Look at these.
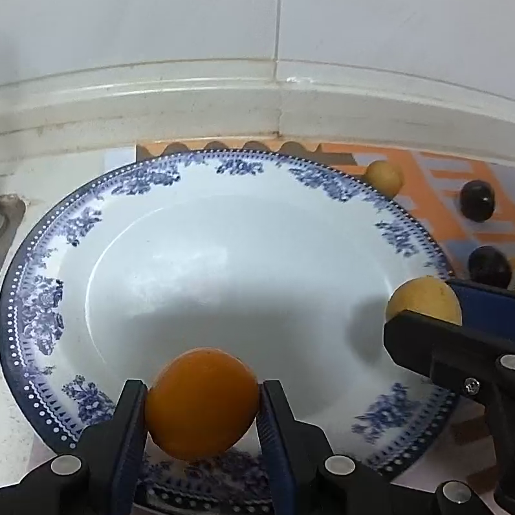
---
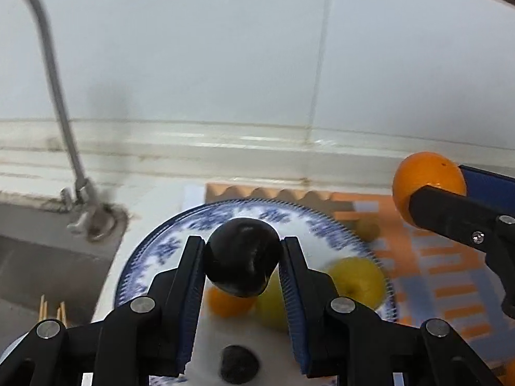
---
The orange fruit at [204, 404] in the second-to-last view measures 3.0 centimetres across.
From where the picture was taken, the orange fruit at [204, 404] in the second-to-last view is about 10.3 centimetres away.
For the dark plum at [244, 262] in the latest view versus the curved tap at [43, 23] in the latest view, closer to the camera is the dark plum.
